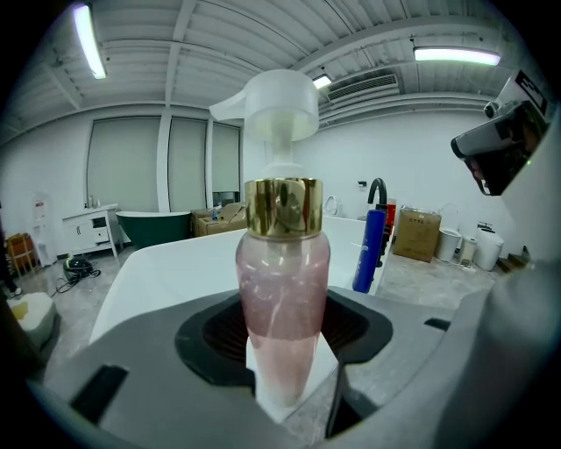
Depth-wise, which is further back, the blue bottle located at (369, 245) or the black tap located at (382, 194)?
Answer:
the black tap
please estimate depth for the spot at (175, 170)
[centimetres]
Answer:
226.4 cm
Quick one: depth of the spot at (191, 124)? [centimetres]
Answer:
224.1 cm
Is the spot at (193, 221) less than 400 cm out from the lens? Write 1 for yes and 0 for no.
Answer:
1
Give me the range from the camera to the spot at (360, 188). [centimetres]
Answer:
262.1 cm
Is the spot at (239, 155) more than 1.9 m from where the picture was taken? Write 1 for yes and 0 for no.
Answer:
1
